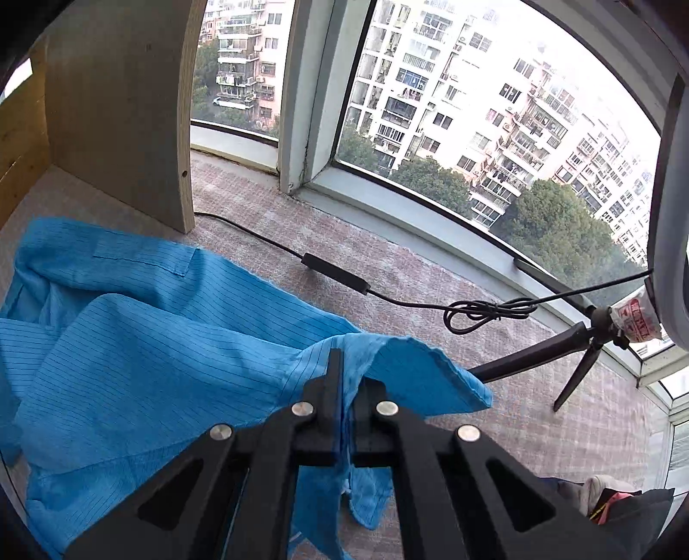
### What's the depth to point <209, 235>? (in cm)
Roughly 26 cm

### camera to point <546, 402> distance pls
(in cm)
Roughly 25 cm

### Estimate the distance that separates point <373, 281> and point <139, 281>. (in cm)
Roughly 24 cm

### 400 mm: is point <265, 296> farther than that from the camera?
No

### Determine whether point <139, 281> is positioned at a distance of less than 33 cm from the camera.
Yes

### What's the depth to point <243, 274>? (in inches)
Roughly 9 in

